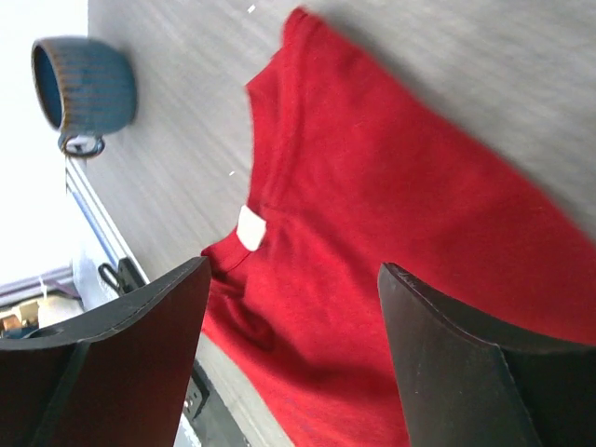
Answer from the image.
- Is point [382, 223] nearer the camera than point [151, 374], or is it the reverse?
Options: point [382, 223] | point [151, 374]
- point [151, 374]
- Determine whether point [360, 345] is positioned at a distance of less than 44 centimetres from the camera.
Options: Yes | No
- Yes
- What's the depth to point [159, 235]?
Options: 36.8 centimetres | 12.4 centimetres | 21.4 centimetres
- 36.8 centimetres
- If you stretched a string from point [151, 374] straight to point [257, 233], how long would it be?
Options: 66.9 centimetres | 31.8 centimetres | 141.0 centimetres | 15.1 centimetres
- 15.1 centimetres
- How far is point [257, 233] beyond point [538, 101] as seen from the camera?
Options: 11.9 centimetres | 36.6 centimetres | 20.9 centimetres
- 11.9 centimetres
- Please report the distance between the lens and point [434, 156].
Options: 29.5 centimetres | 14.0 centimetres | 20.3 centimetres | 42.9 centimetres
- 14.0 centimetres
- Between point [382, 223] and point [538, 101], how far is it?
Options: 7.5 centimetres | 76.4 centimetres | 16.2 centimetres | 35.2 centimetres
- 7.5 centimetres
